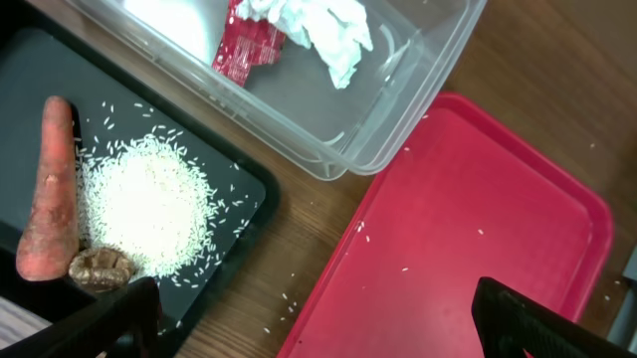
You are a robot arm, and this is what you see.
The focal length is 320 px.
Input: Which is more near to the fingers, the shallow black rectangular tray at (52, 65) or the small brown food scrap at (103, 269)?
Output: the small brown food scrap
Input: Give the lateral move that would center the gripper on the red snack wrapper at (253, 40).
Output: 6 cm left
Input: How big is the sideways gap from the hand to the carrot at (50, 243), and which way?
Output: 20 cm left
Input: Estimate how much forward motion is left before the fingertips draw level with the red snack wrapper at (253, 40).
Output: 24 cm
Input: By how much should the gripper move forward to bring its tips level with the carrot at (50, 243)?
Output: 12 cm
Input: Report the white tissue at (323, 23)'s offset above or below the gripper's aim line in the gripper's frame.
Output: 7 cm up
